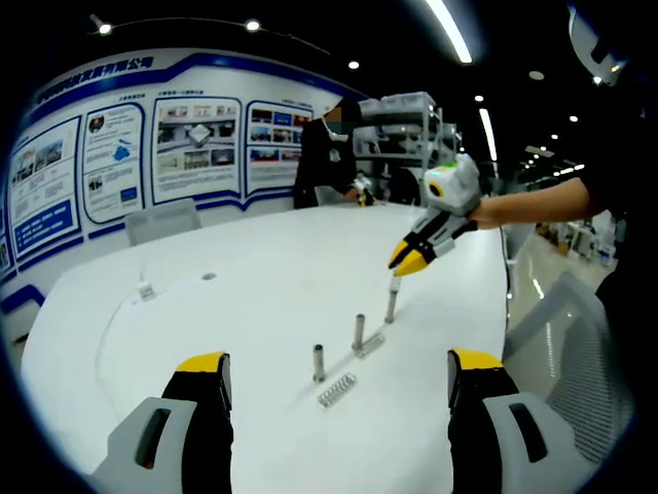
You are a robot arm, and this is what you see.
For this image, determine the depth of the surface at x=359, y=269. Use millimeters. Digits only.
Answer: 548
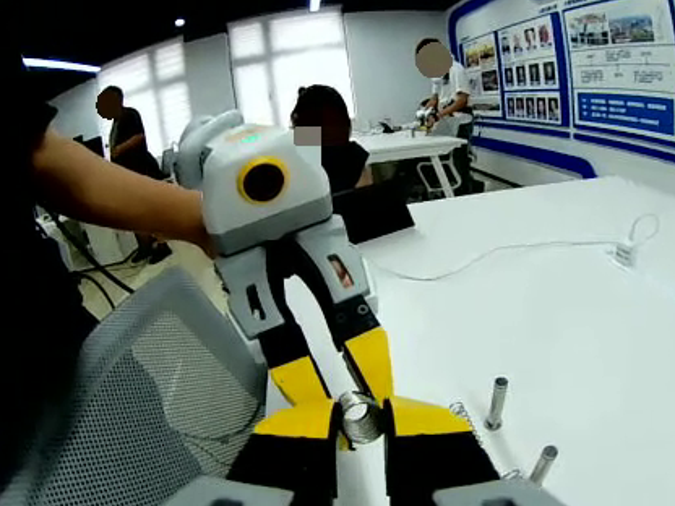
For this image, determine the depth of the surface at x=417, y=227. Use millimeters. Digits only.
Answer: 740
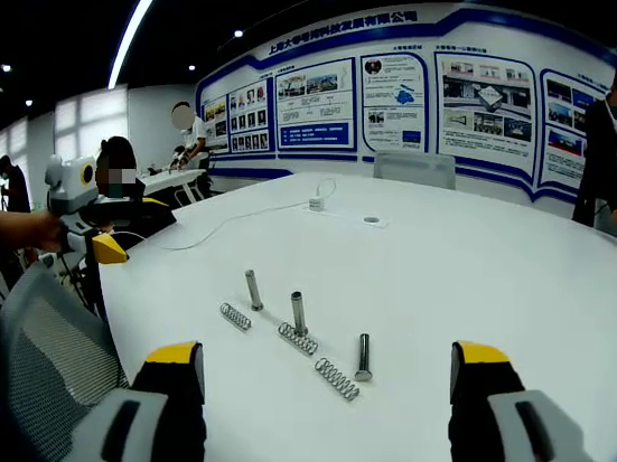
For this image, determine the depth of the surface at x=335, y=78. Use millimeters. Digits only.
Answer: 2161
